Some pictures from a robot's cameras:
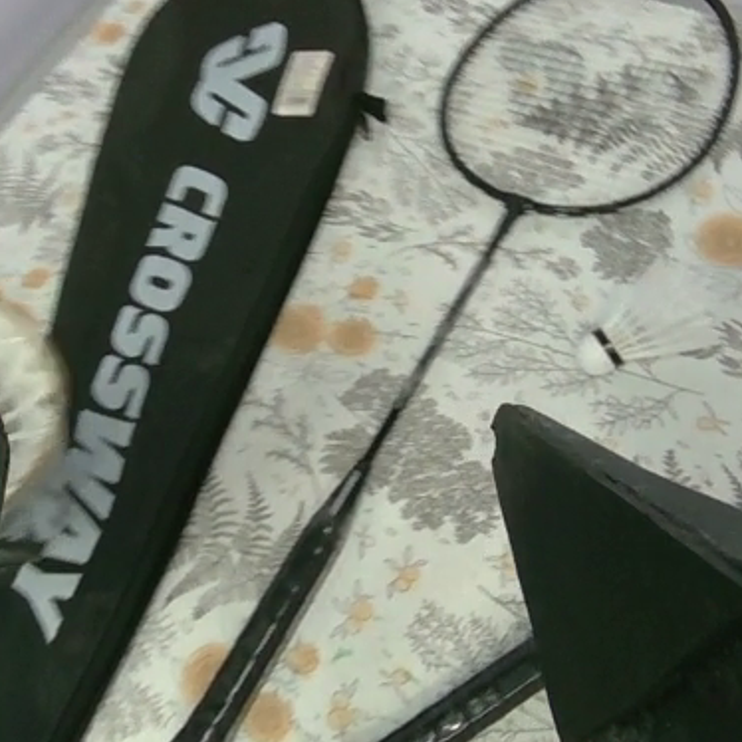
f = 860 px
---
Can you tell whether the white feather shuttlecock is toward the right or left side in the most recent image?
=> right
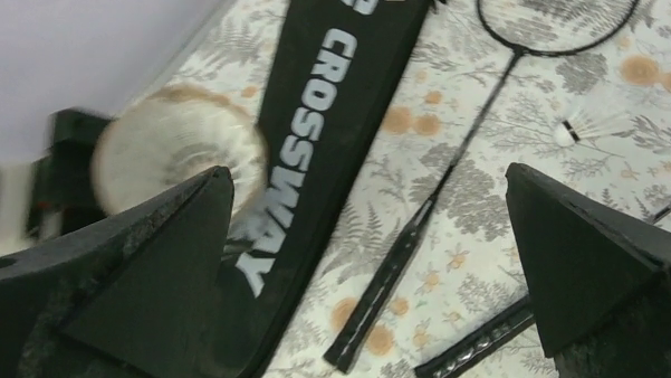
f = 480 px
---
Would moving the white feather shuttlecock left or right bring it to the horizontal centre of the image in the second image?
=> left
